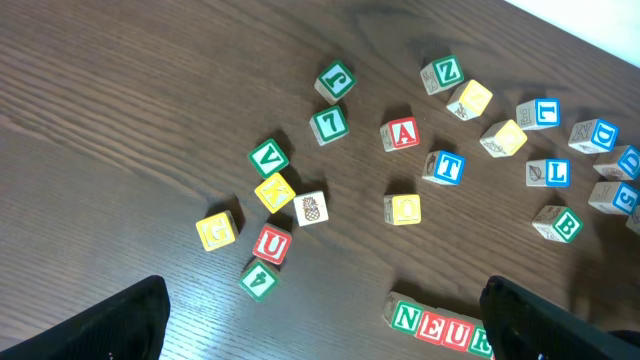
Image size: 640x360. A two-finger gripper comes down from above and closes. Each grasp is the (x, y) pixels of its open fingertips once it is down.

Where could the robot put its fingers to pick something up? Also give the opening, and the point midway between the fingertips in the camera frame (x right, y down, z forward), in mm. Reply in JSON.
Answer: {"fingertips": [[429, 200], [446, 138]], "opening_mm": 73, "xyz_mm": [130, -13, 367]}

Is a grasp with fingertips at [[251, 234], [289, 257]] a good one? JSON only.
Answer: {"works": true}

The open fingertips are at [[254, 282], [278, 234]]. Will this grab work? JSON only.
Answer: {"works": false, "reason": "too_narrow"}

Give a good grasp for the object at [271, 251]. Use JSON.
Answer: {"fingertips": [[242, 248], [290, 269]]}

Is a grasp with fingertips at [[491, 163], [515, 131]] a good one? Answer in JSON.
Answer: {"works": true}

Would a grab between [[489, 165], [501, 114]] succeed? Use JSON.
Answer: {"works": true}

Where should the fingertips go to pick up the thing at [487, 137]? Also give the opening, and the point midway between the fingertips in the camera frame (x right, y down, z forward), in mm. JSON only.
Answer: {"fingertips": [[481, 123], [511, 156]], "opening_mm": 53, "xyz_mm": [203, -47, 377]}

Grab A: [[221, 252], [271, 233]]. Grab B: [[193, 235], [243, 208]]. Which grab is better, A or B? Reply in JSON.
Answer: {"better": "B", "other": "finger_hits_object"}

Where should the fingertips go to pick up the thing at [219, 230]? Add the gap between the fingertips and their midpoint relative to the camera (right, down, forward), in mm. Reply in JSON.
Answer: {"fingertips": [[195, 237], [246, 218]], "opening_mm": 54, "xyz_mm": [-104, 49, 335]}

